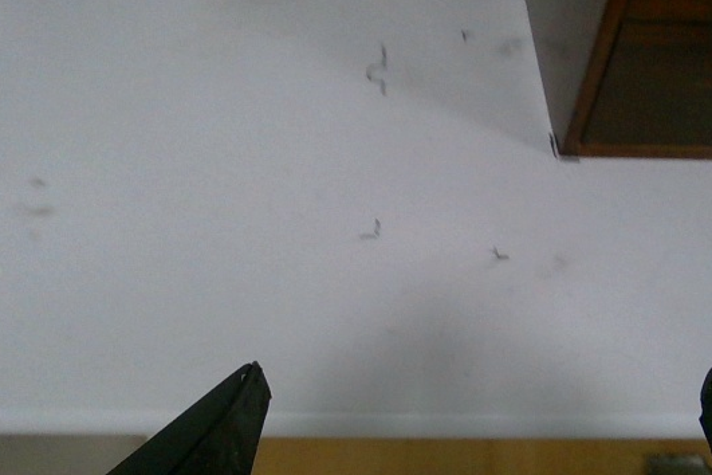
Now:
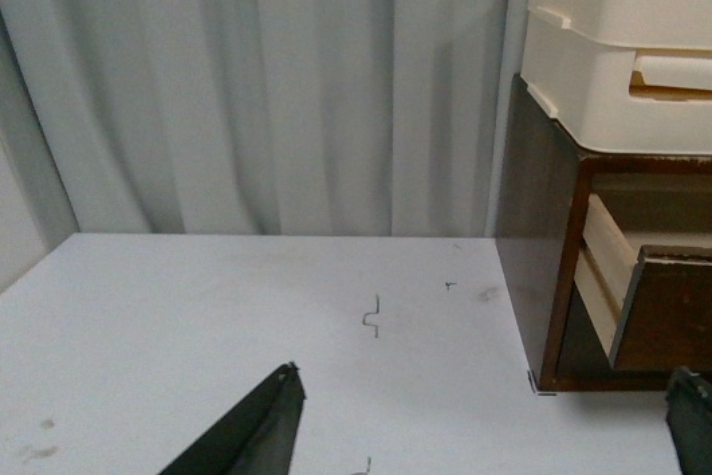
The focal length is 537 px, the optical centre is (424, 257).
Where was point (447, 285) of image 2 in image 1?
[463, 35]
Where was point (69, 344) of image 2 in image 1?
[43, 98]
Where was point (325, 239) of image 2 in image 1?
out of view
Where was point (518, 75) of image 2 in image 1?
out of view
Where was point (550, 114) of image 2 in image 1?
out of view
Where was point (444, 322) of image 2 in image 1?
[459, 78]
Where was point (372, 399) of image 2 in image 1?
[379, 161]
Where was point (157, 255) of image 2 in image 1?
out of view
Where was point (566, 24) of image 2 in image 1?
out of view
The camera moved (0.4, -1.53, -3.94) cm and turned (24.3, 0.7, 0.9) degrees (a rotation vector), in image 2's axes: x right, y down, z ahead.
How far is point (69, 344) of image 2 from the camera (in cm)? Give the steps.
Same point in image 1: (43, 98)
Lens distortion: small
With the camera's turn undone = (43, 98) rotated by (-24.3, -0.7, -0.9) degrees = (44, 336)
Shift in x = 44 − 69 = -25 px
Pixels from centre = 44 − 424 = -380 px
Depth = (focal length × move right − pixels from centre × move ahead) ÷ shift = (537 × 0.4 − (-380) × (-3.94)) ÷ (-25) = (214.8 − 1497.2) ÷ (-25) = -1282.4 ÷ (-25) = 51.3 cm
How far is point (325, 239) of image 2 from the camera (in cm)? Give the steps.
Same point in image 1: out of view, so can't triangulate
Depth ≈ 69.5 cm
